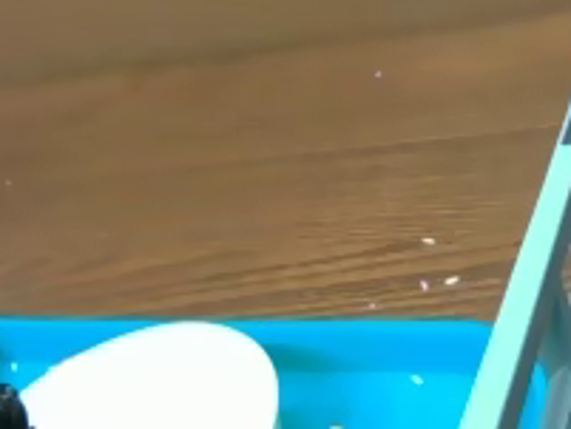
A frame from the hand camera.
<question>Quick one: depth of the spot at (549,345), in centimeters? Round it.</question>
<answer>The camera is 24 cm from the spot at (549,345).</answer>
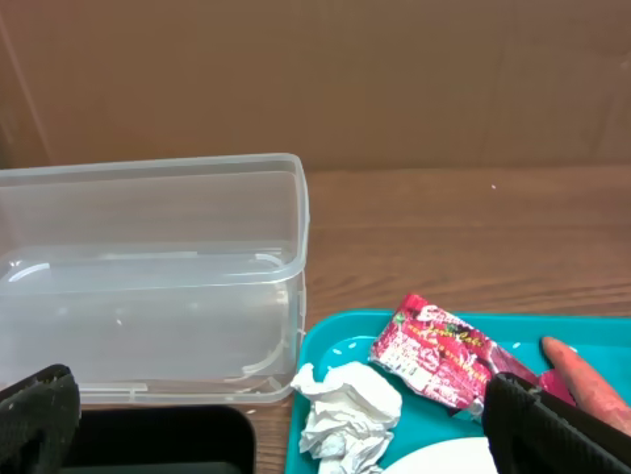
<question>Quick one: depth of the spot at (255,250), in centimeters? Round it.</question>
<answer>The camera is 43 cm from the spot at (255,250).</answer>
